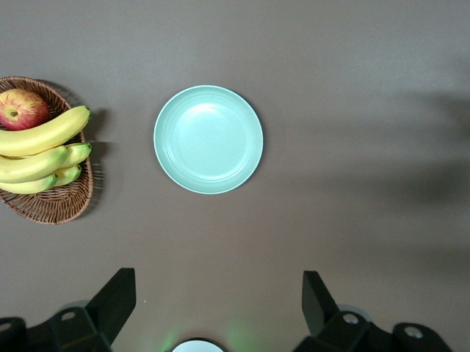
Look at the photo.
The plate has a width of 198 mm.
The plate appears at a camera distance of 532 mm.
